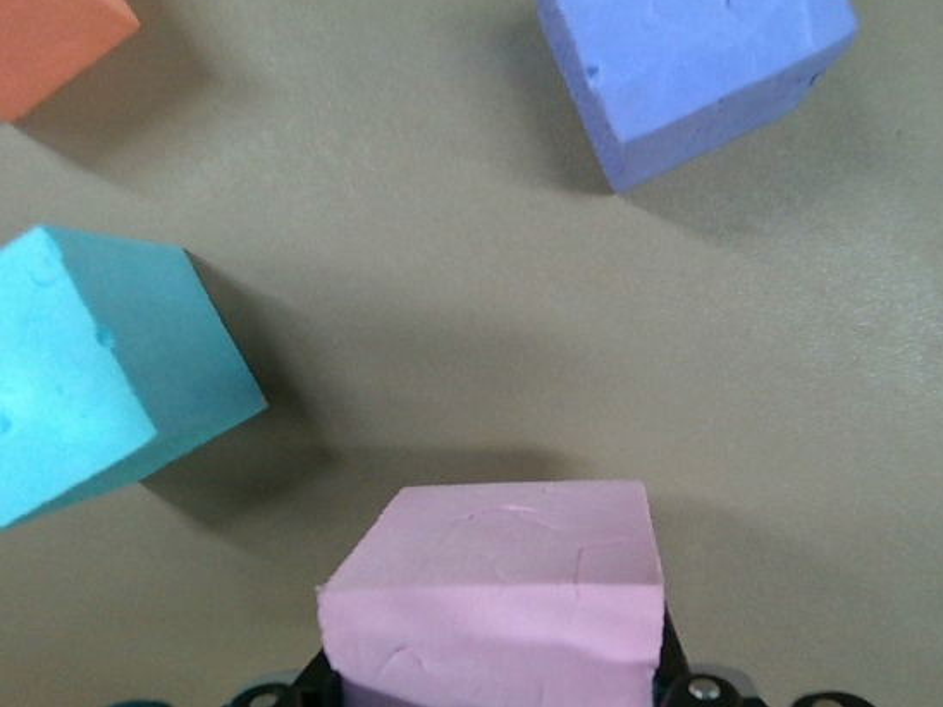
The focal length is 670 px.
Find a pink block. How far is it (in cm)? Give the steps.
Pixel: (491, 618)
Edge pixels: (324, 635), (661, 635)
Apparent span = 661 - 324 = 337 px
Actual span: about 6.0 cm
Distance = focal length * actual span / apparent span = 670 * 6.0 / 337 = 11.9 cm
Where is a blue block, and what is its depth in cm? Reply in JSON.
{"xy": [124, 372], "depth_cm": 16.9}
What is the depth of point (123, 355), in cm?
17.2
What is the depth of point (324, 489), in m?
0.227
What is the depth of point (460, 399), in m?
0.221
